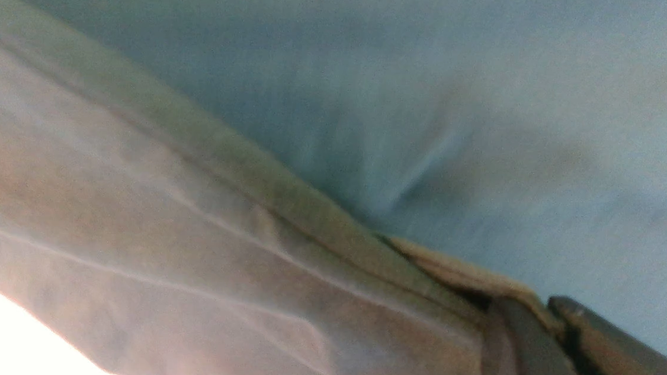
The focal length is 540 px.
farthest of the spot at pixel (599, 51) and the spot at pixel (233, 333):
spot at pixel (233, 333)
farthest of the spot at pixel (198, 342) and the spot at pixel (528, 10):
spot at pixel (198, 342)
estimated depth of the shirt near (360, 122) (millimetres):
140
